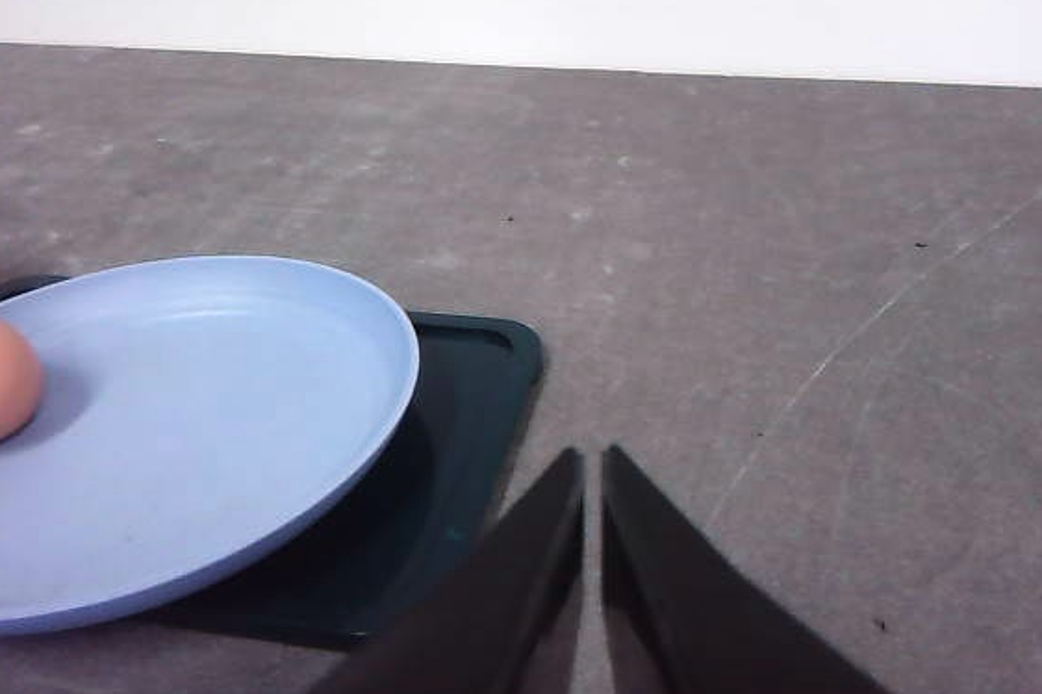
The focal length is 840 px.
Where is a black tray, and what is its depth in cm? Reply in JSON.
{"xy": [414, 514], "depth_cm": 27.9}
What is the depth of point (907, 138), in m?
0.579
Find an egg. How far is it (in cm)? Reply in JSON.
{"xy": [10, 370], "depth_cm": 29.3}
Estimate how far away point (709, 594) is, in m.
0.081
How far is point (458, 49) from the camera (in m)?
0.717
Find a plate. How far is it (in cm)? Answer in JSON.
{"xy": [225, 394], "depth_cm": 32.6}
